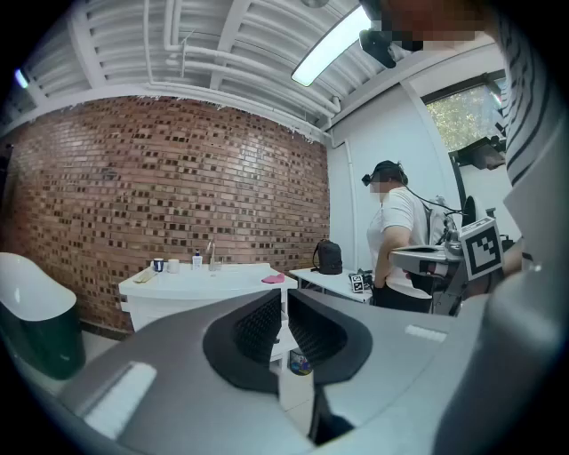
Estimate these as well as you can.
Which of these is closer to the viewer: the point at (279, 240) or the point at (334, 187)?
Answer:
The point at (279, 240)
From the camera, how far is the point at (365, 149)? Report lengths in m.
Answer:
~1.39 m
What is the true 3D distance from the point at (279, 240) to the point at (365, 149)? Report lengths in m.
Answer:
~1.53 m
